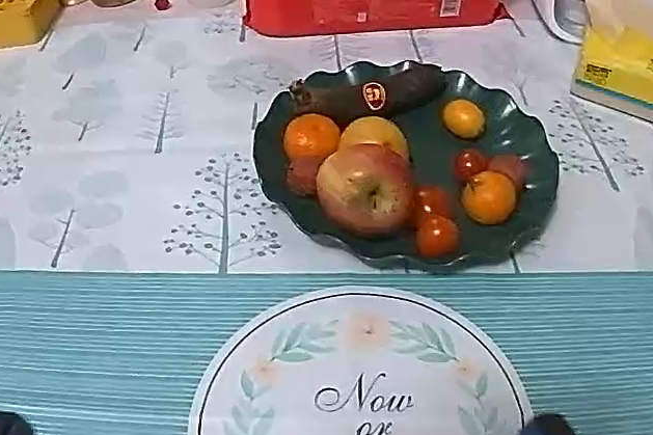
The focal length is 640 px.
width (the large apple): 6.4 centimeters
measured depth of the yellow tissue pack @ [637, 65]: 51.3 centimeters
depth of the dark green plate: 50.7 centimeters
